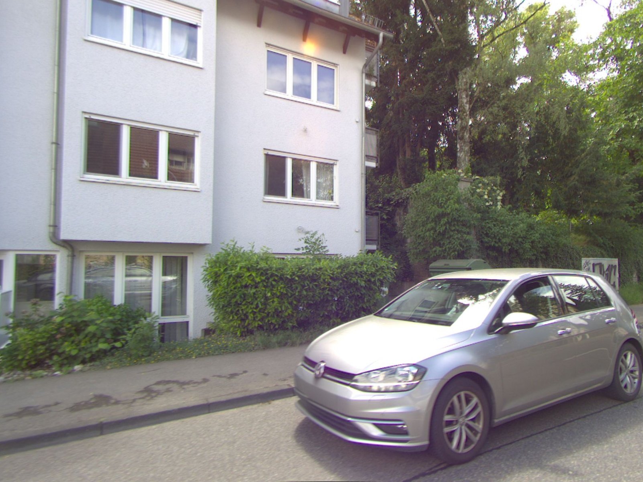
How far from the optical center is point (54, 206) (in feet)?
25.8

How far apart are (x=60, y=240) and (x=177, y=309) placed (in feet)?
9.06

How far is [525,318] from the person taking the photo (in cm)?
329

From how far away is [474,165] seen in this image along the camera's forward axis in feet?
47.6

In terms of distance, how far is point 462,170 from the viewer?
47.1 feet

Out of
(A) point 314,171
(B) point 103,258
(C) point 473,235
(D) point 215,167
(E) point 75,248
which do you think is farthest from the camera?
(C) point 473,235

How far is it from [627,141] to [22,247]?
1868 cm

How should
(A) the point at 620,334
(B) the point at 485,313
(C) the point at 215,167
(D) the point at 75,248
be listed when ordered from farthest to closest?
(C) the point at 215,167 > (D) the point at 75,248 > (A) the point at 620,334 > (B) the point at 485,313

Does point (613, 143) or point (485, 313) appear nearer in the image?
point (485, 313)

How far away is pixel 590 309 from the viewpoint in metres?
4.18

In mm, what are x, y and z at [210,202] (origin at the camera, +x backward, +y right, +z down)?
(-9323, -2581, -865)

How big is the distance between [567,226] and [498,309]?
15824mm

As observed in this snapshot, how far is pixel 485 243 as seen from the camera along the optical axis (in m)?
12.3

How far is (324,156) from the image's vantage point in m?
10.9

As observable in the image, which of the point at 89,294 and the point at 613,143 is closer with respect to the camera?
the point at 89,294

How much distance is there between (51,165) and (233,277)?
14.0 ft

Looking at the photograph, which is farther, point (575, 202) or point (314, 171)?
point (575, 202)

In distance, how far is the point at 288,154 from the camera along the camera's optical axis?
408 inches

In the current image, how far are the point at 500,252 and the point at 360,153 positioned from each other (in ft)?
18.2

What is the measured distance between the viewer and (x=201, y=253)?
9206 millimetres

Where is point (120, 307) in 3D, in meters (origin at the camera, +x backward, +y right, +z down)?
(-7.29, -3.66, 1.16)

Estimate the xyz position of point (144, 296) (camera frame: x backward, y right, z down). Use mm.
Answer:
(-8966, -3974, 1188)

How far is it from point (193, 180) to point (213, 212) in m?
0.90
